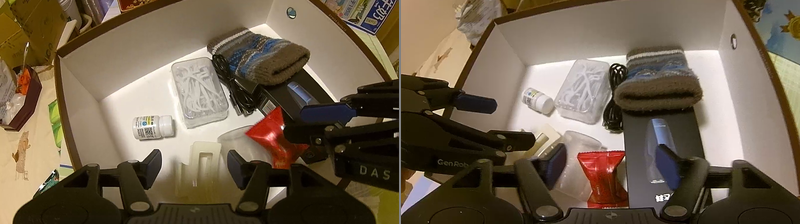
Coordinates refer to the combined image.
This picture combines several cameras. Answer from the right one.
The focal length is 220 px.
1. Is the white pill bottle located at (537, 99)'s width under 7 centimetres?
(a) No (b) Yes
(b)
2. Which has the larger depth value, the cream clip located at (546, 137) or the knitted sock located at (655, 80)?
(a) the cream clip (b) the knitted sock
(a)
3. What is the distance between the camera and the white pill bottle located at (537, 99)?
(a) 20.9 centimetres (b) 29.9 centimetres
(b)
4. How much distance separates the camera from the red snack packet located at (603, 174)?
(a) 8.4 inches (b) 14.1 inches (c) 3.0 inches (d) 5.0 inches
(a)
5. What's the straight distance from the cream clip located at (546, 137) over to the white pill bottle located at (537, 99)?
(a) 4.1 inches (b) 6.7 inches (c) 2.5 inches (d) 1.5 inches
(c)
